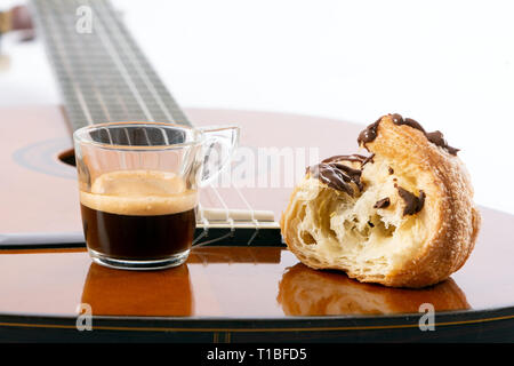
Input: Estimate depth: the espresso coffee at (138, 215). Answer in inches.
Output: Maybe 22.1 inches.
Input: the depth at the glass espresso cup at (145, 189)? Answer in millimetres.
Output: Looks like 571 millimetres.
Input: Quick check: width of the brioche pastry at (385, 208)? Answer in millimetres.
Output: Around 92 millimetres across.
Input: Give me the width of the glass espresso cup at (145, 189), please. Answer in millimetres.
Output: Looks like 73 millimetres.
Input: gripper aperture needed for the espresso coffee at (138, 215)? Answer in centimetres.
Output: Looks like 5.4 centimetres.
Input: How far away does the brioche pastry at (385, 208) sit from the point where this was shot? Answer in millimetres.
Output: Maybe 555 millimetres.
